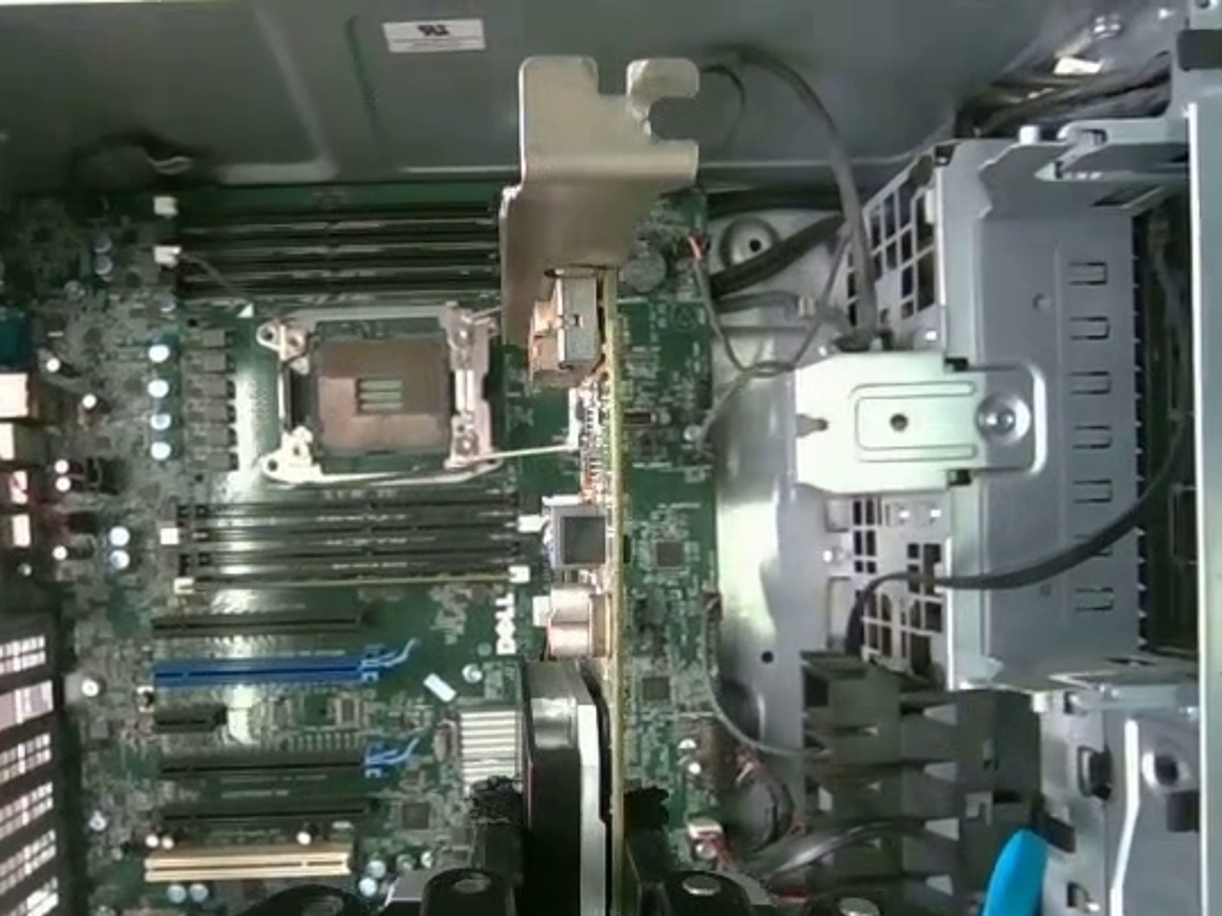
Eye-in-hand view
Judging by the image, how wide do you think the silver bracket at 889,420 is?

1.9 in

Which is the more faraway one, the silver bracket at 889,420 or the motherboard?

the motherboard

Next: overall length of the silver bracket at 889,420.

3.3 in

Estimate how far the silver bracket at 889,420 lies from the motherboard at 320,504 in the physical scene.

8.9 in

